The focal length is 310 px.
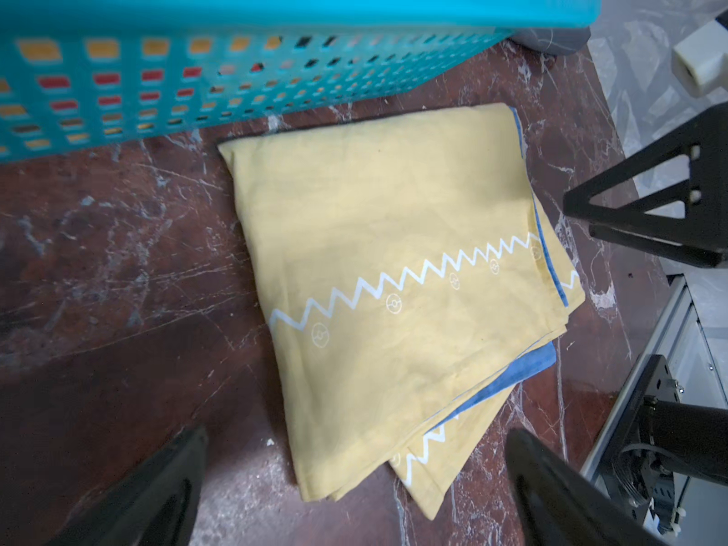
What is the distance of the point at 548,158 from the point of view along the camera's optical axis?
1.097 feet

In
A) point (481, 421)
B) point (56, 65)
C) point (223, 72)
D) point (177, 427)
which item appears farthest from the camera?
point (481, 421)

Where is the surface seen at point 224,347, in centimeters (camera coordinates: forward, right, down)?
(13.6, -6.3, 3.1)

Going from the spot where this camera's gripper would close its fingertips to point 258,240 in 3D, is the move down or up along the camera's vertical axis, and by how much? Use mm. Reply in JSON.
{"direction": "up", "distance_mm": 64}

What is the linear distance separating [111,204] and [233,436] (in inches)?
4.11

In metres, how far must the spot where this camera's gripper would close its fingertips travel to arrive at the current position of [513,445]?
0.048

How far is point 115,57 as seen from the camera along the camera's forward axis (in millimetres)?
66

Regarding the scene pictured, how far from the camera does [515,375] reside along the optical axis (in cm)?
22.8

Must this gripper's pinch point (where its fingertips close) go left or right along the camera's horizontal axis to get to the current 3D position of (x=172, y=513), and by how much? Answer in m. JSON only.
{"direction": "left", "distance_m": 0.048}

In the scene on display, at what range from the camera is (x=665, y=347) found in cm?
42.6

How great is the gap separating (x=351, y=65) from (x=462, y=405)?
187 mm

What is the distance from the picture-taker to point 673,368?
1.395ft

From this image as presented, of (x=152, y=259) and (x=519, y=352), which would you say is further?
(x=519, y=352)

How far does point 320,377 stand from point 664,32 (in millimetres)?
653

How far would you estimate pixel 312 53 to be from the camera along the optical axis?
99 millimetres

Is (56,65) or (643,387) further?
(643,387)

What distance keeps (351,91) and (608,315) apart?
361 mm

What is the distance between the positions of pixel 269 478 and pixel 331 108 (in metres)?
0.192

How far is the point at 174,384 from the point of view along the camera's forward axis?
123mm

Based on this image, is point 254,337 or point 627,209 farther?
point 627,209

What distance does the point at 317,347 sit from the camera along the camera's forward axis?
0.462ft

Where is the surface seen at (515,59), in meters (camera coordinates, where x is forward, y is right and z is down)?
(0.330, 0.161, -0.213)

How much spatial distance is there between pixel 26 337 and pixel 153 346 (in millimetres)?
38

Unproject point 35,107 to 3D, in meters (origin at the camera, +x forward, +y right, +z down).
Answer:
(0.075, -0.085, -0.040)

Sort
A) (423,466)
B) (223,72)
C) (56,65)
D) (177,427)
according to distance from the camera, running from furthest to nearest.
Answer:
(423,466)
(177,427)
(223,72)
(56,65)

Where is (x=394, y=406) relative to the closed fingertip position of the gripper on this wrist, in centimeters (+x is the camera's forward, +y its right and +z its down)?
(6.4, 1.9, 1.5)

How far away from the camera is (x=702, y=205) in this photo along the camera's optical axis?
0.169 m
